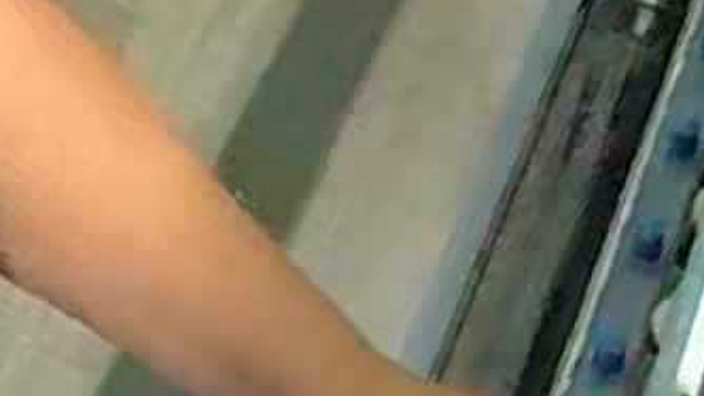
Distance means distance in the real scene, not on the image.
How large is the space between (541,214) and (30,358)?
55.4 centimetres

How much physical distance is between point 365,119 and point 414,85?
7.7cm

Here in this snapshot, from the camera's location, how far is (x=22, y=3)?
1.434 feet

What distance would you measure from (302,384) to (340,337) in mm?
21

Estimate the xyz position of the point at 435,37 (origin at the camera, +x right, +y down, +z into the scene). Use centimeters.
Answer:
(9.6, -18.4, 161.7)

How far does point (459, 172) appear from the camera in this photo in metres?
1.607

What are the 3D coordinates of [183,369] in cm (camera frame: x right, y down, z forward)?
(-5.7, 5.8, 48.1)

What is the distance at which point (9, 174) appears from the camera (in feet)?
1.432

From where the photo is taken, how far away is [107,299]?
0.459m

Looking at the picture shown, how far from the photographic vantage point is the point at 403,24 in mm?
1642

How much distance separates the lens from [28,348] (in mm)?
1354

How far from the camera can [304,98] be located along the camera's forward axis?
171.5 cm

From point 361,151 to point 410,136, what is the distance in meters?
0.068

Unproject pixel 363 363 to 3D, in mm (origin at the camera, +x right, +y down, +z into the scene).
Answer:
(4, 57, 495)

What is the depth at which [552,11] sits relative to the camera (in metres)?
1.520

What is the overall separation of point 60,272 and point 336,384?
0.335 feet

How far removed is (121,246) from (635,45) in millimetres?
1066

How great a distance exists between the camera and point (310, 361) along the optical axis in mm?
484
